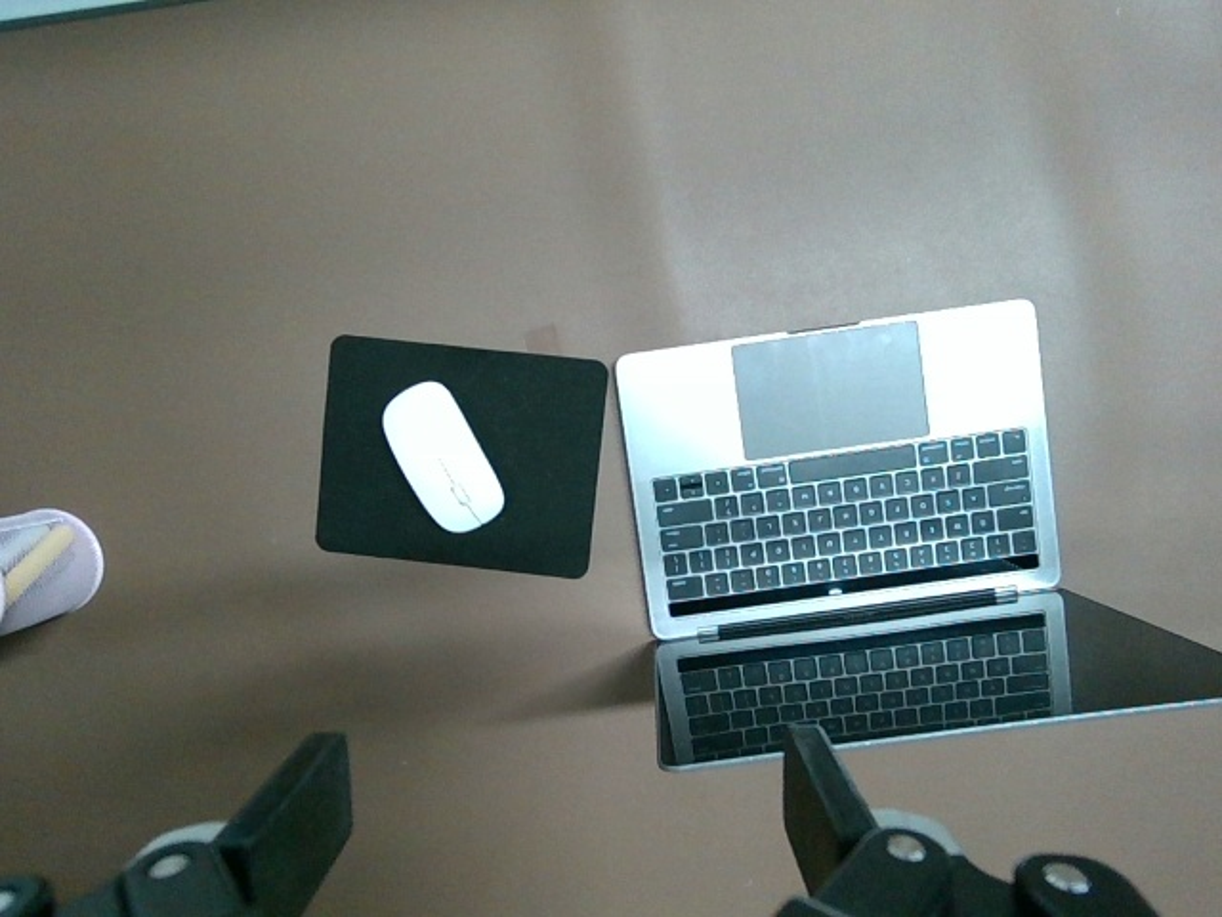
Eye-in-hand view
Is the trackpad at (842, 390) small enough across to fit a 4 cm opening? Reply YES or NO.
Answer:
NO
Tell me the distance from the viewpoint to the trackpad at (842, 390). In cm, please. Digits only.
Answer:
53.1
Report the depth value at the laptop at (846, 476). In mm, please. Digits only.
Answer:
533
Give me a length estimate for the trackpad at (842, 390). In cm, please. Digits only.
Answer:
13.3
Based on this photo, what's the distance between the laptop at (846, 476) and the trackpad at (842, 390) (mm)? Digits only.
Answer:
62
